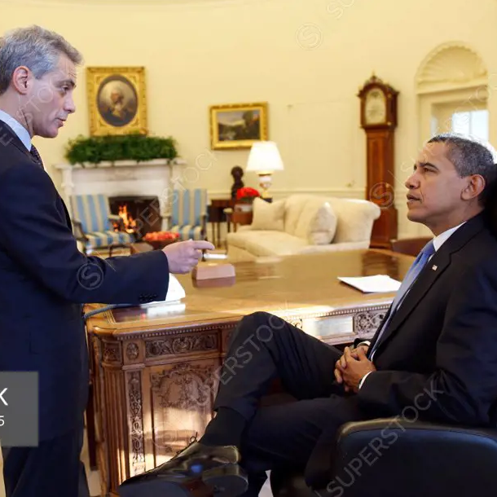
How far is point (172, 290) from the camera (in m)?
2.691
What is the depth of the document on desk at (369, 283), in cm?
280.5
